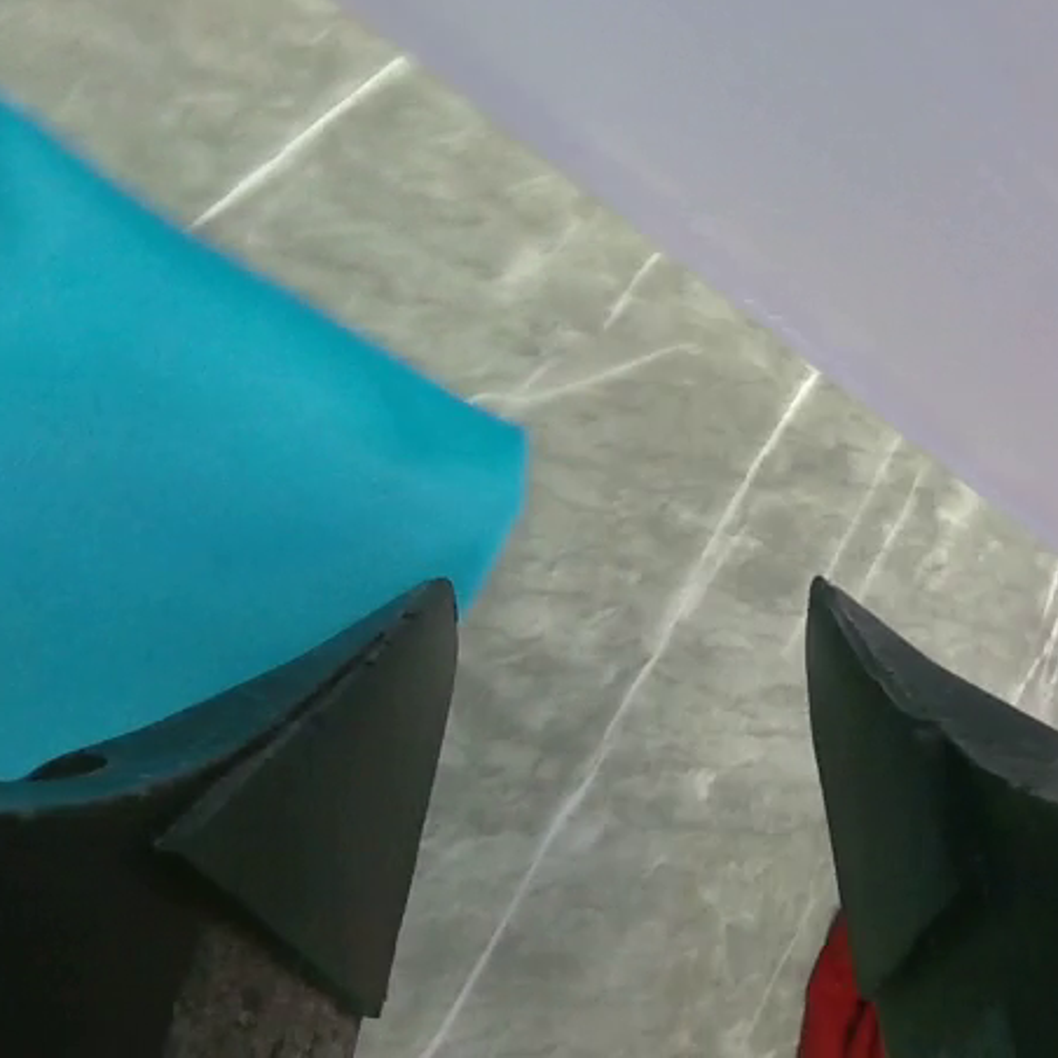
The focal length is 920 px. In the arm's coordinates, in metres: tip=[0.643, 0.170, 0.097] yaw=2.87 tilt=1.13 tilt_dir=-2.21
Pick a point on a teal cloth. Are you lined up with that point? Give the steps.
Teal cloth: at (165, 478)
Spot straight below the gripper: (433, 605)
Error right in the picture ≈ -0.058 m
Error up in the picture ≈ 0.022 m
Picture right, in the arm's axes = (cos(yaw), sin(yaw)) = (cos(2.87), sin(2.87)) = (-0.963, 0.268)
Picture up, in the arm's axes = (-sin(yaw), cos(yaw)) = (-0.268, -0.963)
Move = error right · picture right + error up · picture up = -0.058 · (-0.963, 0.268) + 0.022 · (-0.268, -0.963) = (0.050, -0.037) m
New position = tip + move = (0.643, 0.170) + (0.050, -0.037) = (0.693, 0.133) m
Length of the move = √(0.050² + (-0.037)²) = 0.062 m
Lined up (within 0.02 m)? 0.062 ≥ 0.02, so no
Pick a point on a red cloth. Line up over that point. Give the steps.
Red cloth: at (832, 1012)
Spot straight below the gripper: (433, 605)
Error right in the picture ≈ 0.130 m
Error up in the picture ≈ -0.120 m
Picture right, in the arm's axes = (cos(yaw), sin(yaw)) = (cos(2.87), sin(2.87)) = (-0.963, 0.268)
Picture up, in the arm's axes = (-sin(yaw), cos(yaw)) = (-0.268, -0.963)
Move = error right · picture right + error up · picture up = 0.130 · (-0.963, 0.268) + (-0.120) · (-0.268, -0.963) = (-0.093, 0.150) m
New position = tip + move = (0.643, 0.170) + (-0.093, 0.150) = (0.550, 0.320) m
Length of the move = √((-0.093)² + 0.150²) = 0.176 m
Lined up already (within 0.02 m)? 0.176 ≥ 0.02, so no
